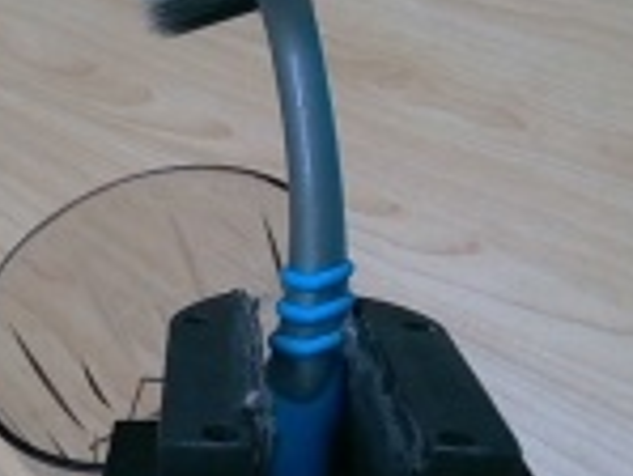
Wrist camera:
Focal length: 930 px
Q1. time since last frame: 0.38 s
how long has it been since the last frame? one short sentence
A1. it's been 0.38 s since the last frame.

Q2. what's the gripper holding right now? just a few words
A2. a toothbrush

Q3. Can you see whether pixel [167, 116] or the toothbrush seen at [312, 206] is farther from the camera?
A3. Pixel [167, 116].

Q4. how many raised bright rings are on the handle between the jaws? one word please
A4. three

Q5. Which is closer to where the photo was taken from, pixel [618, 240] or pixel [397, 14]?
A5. Pixel [618, 240].

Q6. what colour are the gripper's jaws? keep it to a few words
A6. black

